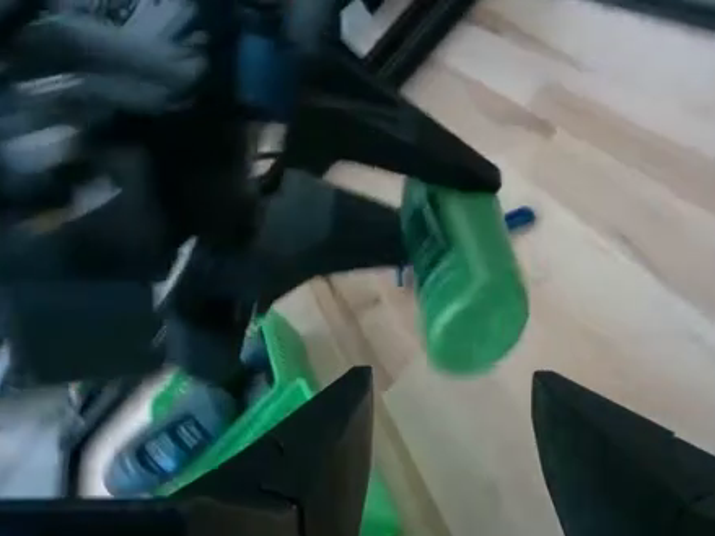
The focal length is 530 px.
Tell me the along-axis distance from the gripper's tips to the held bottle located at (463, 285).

0.04 m.

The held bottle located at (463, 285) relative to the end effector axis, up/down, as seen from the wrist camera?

Up by 0.01 m.

